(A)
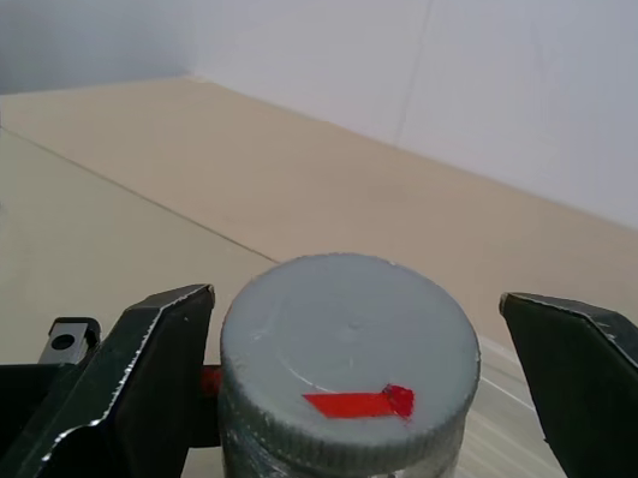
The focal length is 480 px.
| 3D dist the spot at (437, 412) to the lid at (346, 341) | 1.7 cm |
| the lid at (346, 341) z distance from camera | 7.4 cm |
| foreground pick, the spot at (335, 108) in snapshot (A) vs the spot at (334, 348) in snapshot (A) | The spot at (334, 348) in snapshot (A) |
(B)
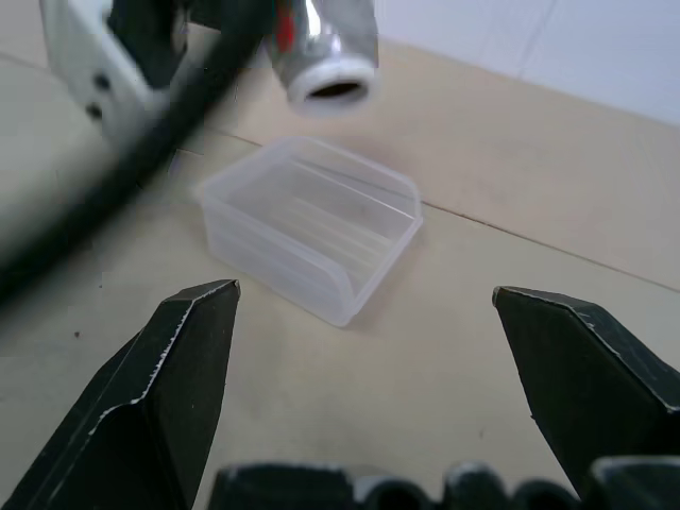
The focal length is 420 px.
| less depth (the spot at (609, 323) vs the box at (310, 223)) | The spot at (609, 323) |
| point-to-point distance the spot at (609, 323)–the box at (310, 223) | 21.8 cm |
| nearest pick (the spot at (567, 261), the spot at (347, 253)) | The spot at (347, 253) |
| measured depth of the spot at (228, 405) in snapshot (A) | 7.7 cm |
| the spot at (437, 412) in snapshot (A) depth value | 6.9 cm |
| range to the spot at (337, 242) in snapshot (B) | 26.8 cm |
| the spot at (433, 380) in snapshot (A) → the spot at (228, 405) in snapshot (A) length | 3.3 cm |
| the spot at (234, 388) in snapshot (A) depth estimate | 7.4 cm |
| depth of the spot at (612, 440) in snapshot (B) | 6.5 cm |
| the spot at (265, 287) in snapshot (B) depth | 23.4 cm |
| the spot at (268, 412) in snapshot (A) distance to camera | 6.7 cm |
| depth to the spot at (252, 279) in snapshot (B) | 23.6 cm |
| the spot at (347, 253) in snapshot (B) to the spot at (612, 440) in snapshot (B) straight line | 20.3 cm |
